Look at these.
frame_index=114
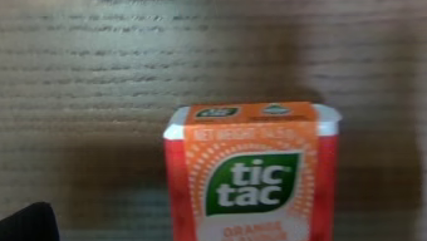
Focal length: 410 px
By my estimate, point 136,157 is 10.8 centimeters from the camera.
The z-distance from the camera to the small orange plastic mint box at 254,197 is 9.1 centimeters.
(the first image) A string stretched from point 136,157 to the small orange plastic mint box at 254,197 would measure 3.4 centimeters.
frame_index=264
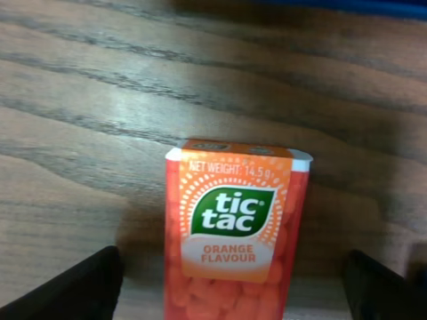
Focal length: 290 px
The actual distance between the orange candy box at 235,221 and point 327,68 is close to 5.2 centimeters.
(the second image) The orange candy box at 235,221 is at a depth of 8.0 centimeters.
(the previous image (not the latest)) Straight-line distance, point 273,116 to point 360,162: 3.1 centimeters.
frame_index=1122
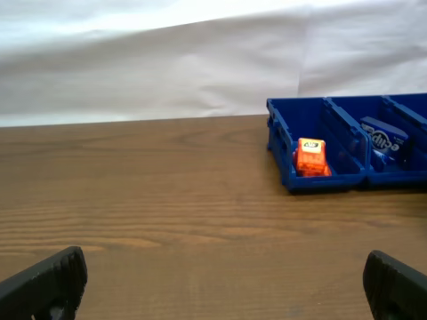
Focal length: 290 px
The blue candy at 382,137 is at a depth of 41.8 centimeters.
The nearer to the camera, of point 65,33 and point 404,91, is point 65,33.
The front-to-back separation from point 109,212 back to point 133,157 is 11.7 centimeters.
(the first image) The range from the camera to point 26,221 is 9.4 centimeters.
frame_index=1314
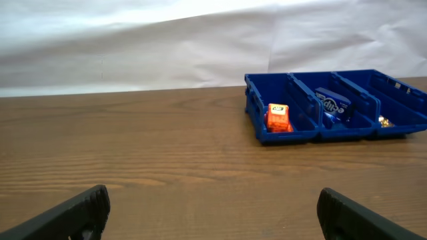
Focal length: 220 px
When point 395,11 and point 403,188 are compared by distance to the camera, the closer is point 403,188.
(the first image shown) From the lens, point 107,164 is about 10.9 centimeters away.
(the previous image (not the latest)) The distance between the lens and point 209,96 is 59.3 centimeters.
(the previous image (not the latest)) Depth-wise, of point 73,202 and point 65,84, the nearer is point 73,202.
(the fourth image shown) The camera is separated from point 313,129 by 36.6 centimeters.
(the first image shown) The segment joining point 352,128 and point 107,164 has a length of 6.4 centimeters.
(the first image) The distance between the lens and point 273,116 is 9.2 centimeters.
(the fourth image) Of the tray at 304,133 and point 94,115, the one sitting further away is point 94,115.
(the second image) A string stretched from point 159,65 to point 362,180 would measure 7.2 centimeters.
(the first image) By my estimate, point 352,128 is 10.3 centimeters from the camera.
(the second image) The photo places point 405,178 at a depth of 8.9 centimeters.
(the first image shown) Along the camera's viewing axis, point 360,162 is 10.6 centimeters out.
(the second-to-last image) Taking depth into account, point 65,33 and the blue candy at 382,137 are 56.3 centimeters apart.
